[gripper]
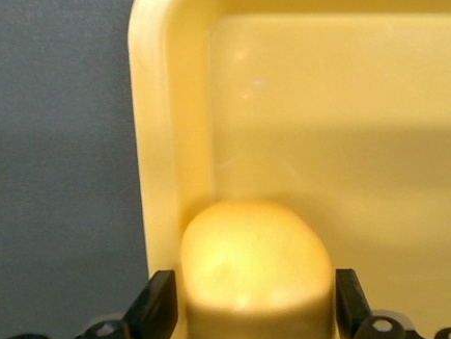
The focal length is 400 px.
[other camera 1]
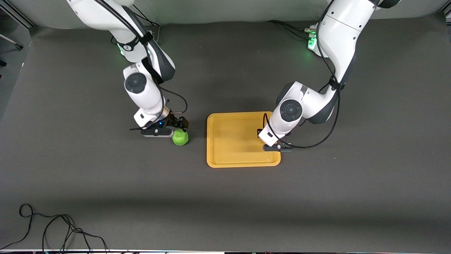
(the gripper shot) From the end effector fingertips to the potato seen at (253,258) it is 38 mm.
